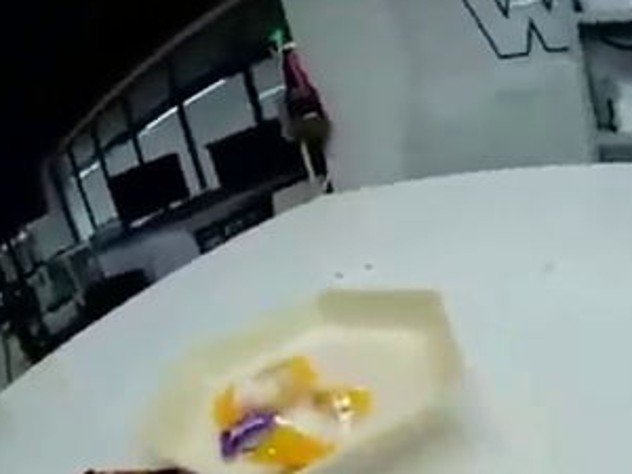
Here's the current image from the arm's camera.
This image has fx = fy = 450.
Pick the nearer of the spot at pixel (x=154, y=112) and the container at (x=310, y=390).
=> container at (x=310, y=390)
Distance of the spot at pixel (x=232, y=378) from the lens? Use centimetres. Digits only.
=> 32.2
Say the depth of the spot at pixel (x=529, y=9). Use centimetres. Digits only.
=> 202.7
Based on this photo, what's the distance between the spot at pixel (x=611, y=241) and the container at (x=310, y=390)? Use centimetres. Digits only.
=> 35.4
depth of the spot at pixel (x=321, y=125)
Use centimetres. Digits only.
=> 262.1
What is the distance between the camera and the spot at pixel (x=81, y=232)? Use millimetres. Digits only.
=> 4871
